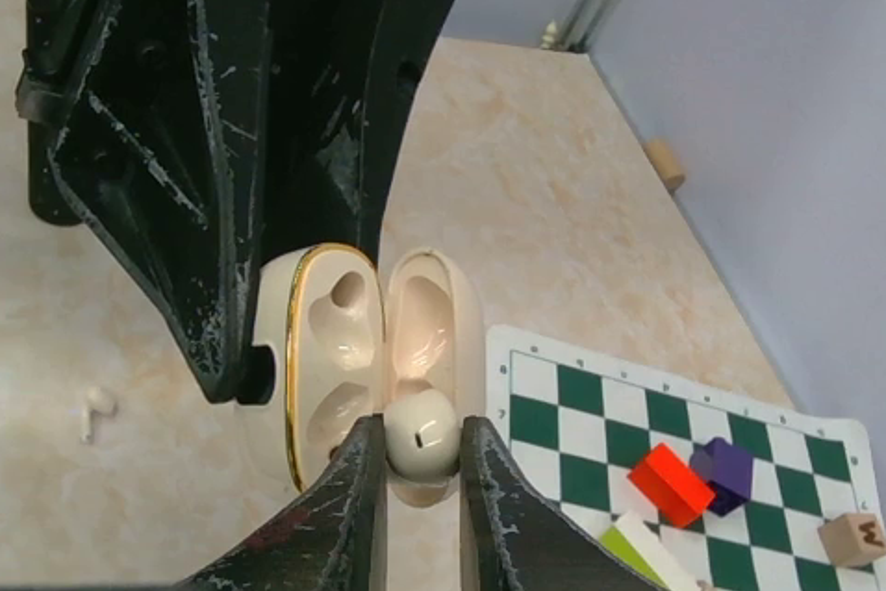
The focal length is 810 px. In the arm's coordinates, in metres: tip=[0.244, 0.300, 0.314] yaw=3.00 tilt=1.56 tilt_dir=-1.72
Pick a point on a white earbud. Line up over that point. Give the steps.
White earbud: at (419, 414)
Going straight down, the gripper lands at: (429, 436)
Error right in the image ≈ -0.004 m
Error up in the image ≈ -0.001 m
Image right, in the arm's axes = (cos(yaw), sin(yaw)) = (cos(3.00), sin(3.00)) = (-0.990, 0.141)
Image up, in the arm's axes = (-sin(yaw), cos(yaw)) = (-0.141, -0.990)
Move = error right * image right + error up * image up = -0.004 * (-0.990, 0.141) + (-0.001) * (-0.141, -0.990) = (0.004, 0.000) m
New position = tip + move = (0.244, 0.300) + (0.004, 0.000) = (0.248, 0.300) m
Distance to move = sqrt(0.004^2 + 0.000^2) = 0.004 m
Lined up to begin with (within 0.02 m)? 0.004 < 0.02, so yes
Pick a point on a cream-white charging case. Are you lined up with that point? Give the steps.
Cream-white charging case: at (366, 347)
Going straight down, the gripper lands at: (429, 436)
Error right in the image ≈ -0.010 m
Error up in the image ≈ 0.024 m
Image right, in the arm's axes = (cos(yaw), sin(yaw)) = (cos(3.00), sin(3.00)) = (-0.990, 0.141)
Image up, in the arm's axes = (-sin(yaw), cos(yaw)) = (-0.141, -0.990)
Move = error right * image right + error up * image up = -0.010 * (-0.990, 0.141) + 0.024 * (-0.141, -0.990) = (0.007, -0.025) m
New position = tip + move = (0.244, 0.300) + (0.007, -0.025) = (0.251, 0.275) m
Distance to move = sqrt(0.007^2 + (-0.025)^2) = 0.026 m
Lined up (within 0.02 m)? 0.026 >= 0.02, so no
